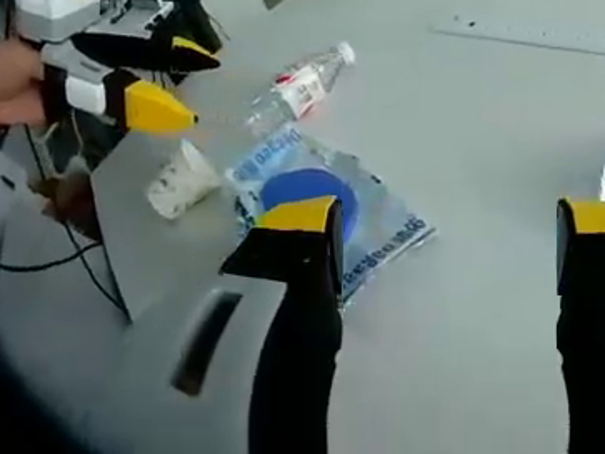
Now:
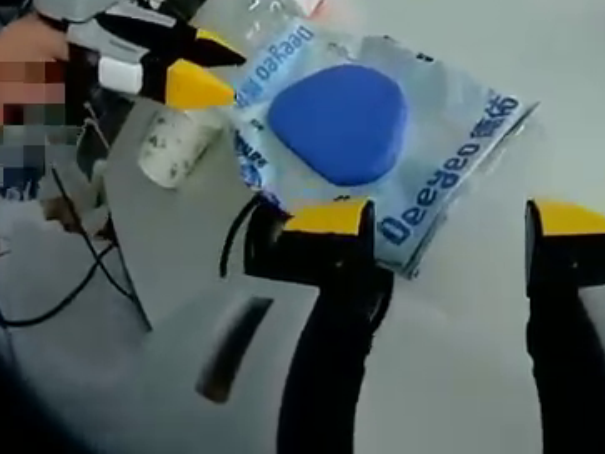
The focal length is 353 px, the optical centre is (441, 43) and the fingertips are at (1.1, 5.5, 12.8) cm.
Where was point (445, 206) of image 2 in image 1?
[366, 277]
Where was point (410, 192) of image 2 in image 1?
[350, 264]
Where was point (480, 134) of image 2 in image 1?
[397, 239]
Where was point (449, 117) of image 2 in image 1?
[382, 224]
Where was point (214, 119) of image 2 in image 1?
[214, 178]
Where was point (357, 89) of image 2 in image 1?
[327, 191]
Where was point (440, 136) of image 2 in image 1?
[374, 234]
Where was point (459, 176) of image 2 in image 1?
[378, 262]
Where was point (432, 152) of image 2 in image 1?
[367, 243]
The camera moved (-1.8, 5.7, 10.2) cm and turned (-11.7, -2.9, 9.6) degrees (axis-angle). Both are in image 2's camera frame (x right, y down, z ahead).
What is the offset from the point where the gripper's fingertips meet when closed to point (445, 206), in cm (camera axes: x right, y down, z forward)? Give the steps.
In image 1: (366, 277)
Lens distortion: too large to triangulate
Depth ~ 12.1 cm
Right of the camera ~ 0.2 cm
Down from the camera ~ 6.1 cm
From the fingertips = (right, down, depth) - fingertips = (0.2, 6.1, 12.1) - (1.1, 5.5, 12.8) = (-0.9, 0.6, -0.7) cm
Between the fingers? yes
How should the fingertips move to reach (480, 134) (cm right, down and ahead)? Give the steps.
In image 1: (397, 239)
Lens distortion: too large to triangulate
Depth ~ 15.5 cm
Right of the camera = (x - centre x) * depth / focal length = (480 - 441) * 15.5 / 353 = 1.7 cm
Down from the camera = (y - centre y) * depth / focal length = (134 - 43) * 15.5 / 353 = 4.0 cm
From the fingertips = (right, down, depth) - fingertips = (1.7, 4.0, 15.5) - (1.1, 5.5, 12.8) = (0.6, -1.5, 2.7) cm
Between the fingers? no
